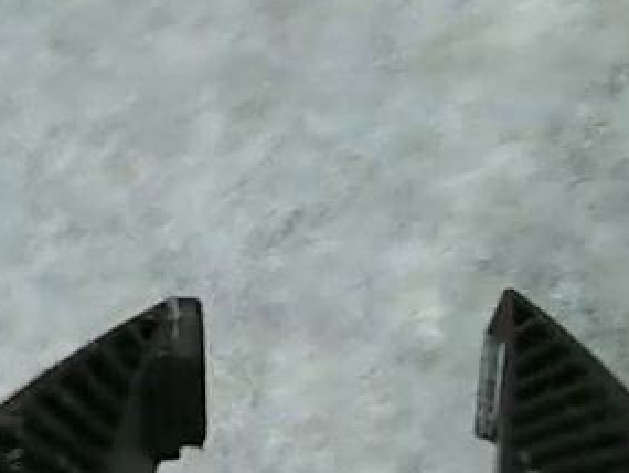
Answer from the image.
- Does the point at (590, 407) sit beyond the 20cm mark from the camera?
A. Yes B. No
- B
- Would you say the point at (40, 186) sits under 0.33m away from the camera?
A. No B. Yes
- B
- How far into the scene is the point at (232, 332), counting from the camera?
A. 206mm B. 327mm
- A
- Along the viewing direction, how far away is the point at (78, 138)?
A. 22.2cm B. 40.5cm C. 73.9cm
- A
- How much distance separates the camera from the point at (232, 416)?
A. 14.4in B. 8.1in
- B
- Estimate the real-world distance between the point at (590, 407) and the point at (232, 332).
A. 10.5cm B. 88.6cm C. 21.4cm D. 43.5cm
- A
